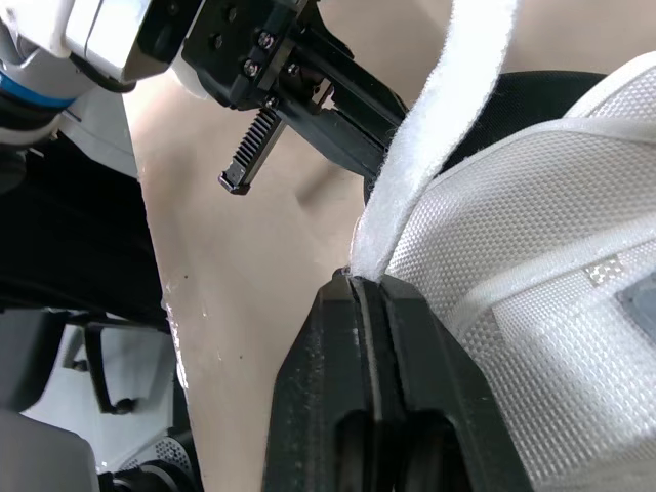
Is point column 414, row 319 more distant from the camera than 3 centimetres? yes
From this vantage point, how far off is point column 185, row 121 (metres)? 0.301 metres
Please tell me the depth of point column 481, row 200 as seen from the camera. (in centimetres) 10.5 centimetres
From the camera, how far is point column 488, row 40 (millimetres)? 85 millimetres
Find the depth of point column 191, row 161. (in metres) 0.282 metres
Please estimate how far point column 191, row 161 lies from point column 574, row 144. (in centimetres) 24.5 centimetres
